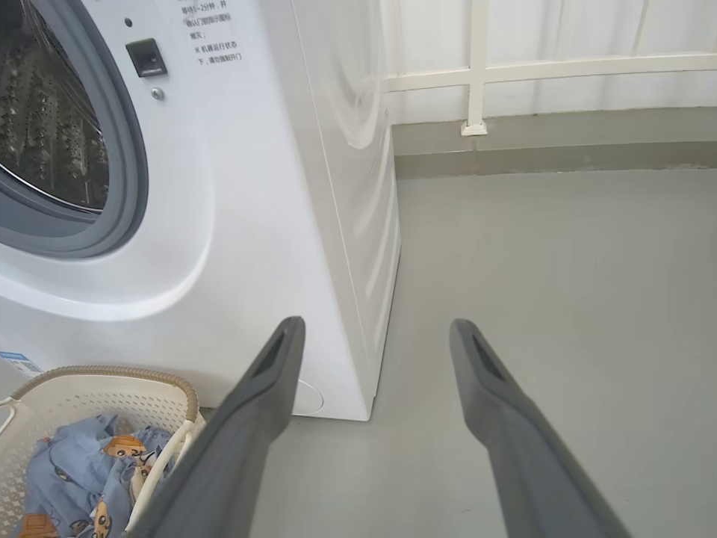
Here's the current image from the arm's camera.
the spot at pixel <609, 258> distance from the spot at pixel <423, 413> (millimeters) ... 470
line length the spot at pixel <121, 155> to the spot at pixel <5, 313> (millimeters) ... 343
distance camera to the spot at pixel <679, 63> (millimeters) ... 816
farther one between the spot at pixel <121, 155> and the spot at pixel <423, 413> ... spot at pixel <423, 413>
